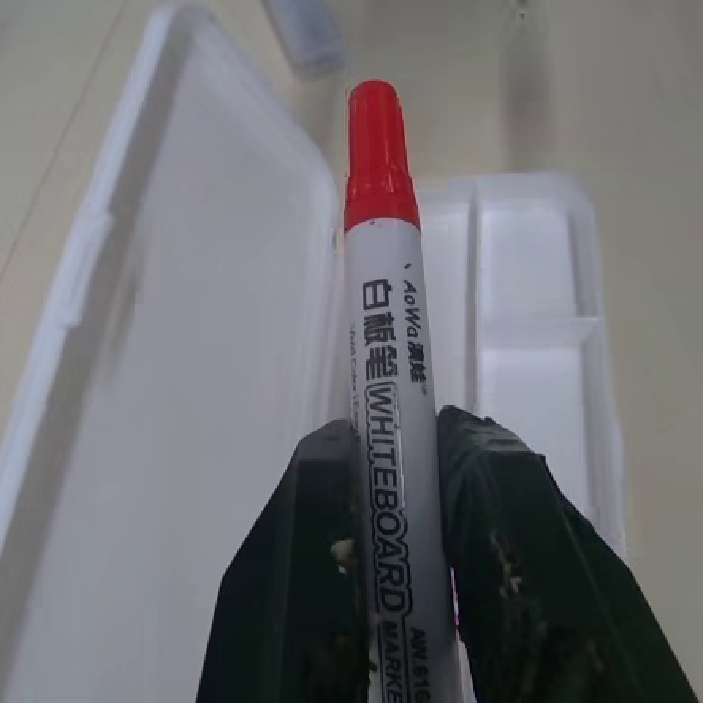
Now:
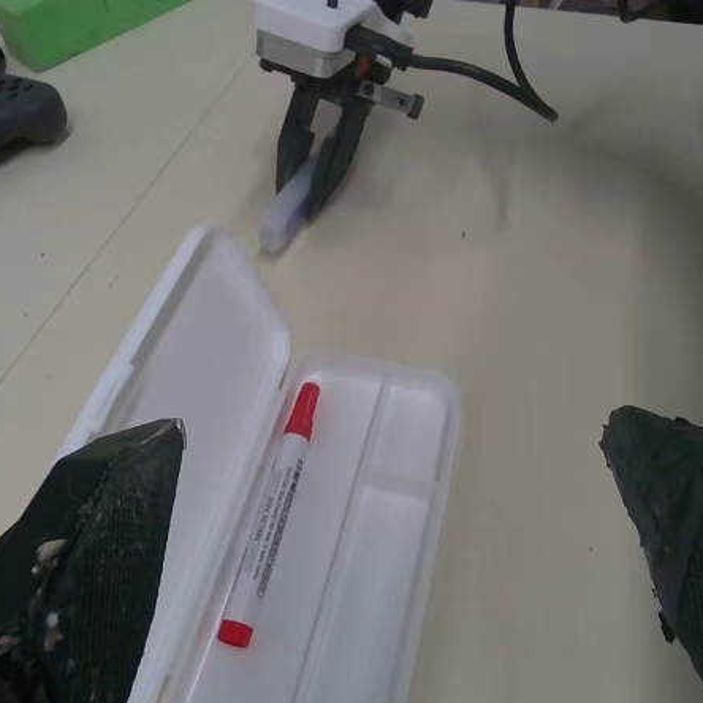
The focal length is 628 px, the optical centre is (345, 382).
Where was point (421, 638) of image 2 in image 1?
[625, 535]
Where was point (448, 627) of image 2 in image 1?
[660, 512]
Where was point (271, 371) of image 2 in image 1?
[317, 226]
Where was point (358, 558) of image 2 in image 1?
hidden
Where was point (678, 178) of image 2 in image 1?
out of view
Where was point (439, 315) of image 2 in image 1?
[519, 109]
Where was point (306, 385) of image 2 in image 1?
hidden
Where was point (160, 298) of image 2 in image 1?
[132, 111]
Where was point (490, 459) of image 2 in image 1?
[648, 275]
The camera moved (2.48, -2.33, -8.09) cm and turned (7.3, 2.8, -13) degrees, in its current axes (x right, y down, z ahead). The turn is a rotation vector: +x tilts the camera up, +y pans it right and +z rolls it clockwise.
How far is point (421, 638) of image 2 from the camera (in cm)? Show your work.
In image 1: (625, 535)
Lens distortion: small
With the camera's turn undone = (625, 535) rotated by (-7.3, -2.8, 13) degrees = (550, 677)
Disparity in x = 550 - 421 = 129 px
Pixels from centre = 550 - 345 = 205 px
Depth = (focal length * move right - pixels from centre * move ahead) / disparity = (628 * 2.48 - 205 * (-8.09)) / 129 = (1557.44 - (-1658.45)) / 129 = 3215.89 / 129 = 24.9 cm
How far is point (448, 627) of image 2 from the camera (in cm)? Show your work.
In image 1: (660, 512)
Lens distortion: small
With the camera's turn undone = (660, 512) rotated by (-7.3, -2.8, 13) degrees = (588, 660)
Disparity in x = 588 - 448 = 140 px
Pixels from centre = 588 - 345 = 243 px
Depth = (focal length * move right - pixels from centre * move ahead) / disparity = (628 * 2.48 - 243 * (-8.09)) / 140 = (1557.44 - (-1965.87)) / 140 = 3523.31 / 140 = 25.2 cm
